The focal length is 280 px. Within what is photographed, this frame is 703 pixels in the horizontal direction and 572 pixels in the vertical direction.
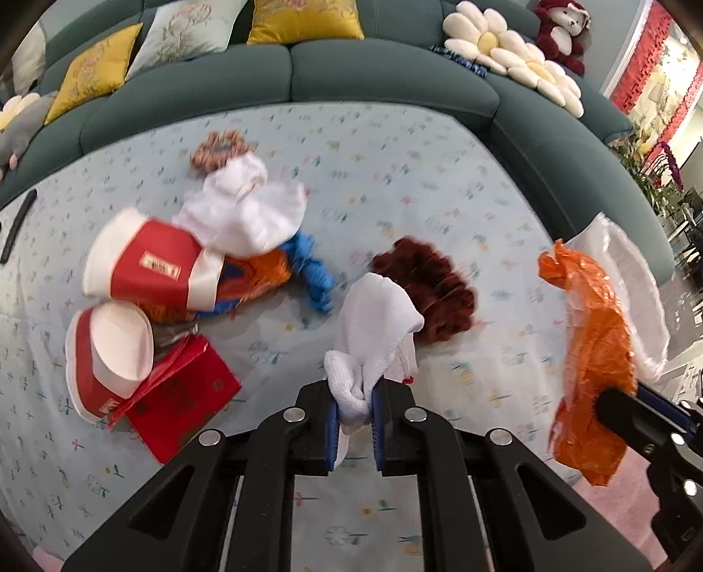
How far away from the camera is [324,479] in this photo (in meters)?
0.143

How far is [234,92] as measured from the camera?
561 millimetres

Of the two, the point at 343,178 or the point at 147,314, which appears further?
the point at 343,178

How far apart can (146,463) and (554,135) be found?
106.8cm

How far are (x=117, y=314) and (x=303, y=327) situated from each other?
4.94 inches

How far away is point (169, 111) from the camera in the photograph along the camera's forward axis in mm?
526

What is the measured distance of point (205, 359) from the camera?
160 millimetres

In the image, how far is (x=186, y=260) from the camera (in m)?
0.155

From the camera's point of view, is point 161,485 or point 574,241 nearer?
point 161,485

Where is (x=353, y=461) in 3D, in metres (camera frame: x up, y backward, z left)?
(-0.110, -0.151, -0.001)

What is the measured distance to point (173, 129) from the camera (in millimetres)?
303

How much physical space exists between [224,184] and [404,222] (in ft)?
0.547

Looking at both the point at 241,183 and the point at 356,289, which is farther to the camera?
the point at 241,183

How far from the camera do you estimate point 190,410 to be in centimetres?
14.6

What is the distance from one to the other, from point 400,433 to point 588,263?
115 millimetres

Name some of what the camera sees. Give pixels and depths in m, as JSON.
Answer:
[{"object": "teal sofa", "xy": [390, 72], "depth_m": 0.628}, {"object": "white sock", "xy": [376, 330], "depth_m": 0.106}, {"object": "pale blue flowered cloth", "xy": [399, 175], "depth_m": 0.284}, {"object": "brown scrunchie", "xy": [430, 284], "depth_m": 0.196}, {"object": "red packet", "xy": [182, 402], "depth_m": 0.147}]

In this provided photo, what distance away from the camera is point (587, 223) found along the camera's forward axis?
0.493 m

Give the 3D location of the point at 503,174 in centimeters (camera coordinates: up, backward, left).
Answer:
(15.6, -32.5, -21.2)
